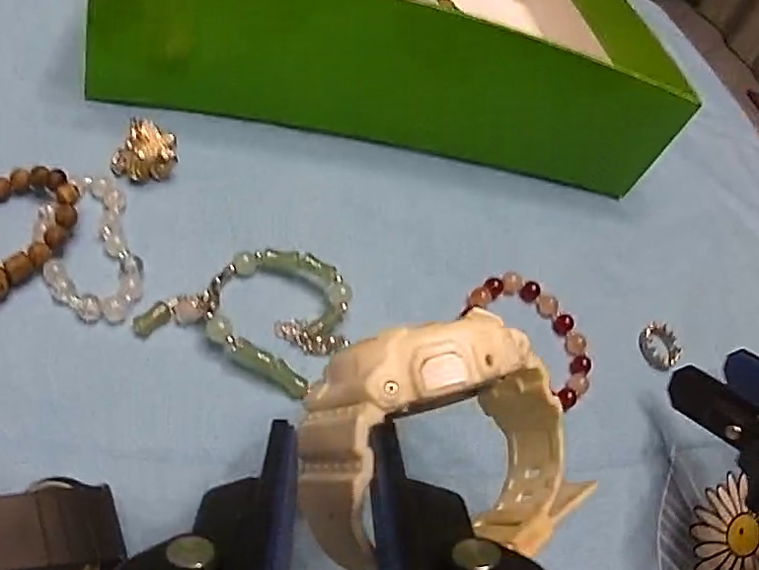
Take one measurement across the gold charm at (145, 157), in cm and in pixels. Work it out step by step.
Actual span ~ 2.2 cm
Edges: (133, 182), (160, 128)
Span in pixels = sqrt((160 - 133)**2 + (182 - 128)**2) = 60 px
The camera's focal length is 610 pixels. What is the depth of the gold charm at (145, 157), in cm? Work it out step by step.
Depth = focal length * actual span / span in pixels = 610 * 2.2 / 60 = 22.4 cm
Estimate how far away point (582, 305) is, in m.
0.24
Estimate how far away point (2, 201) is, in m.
0.19
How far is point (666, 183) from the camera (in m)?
0.33
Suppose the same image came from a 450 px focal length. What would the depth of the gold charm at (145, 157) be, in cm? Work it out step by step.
Depth = focal length * actual span / span in pixels = 450 * 2.2 / 60 = 16.5 cm
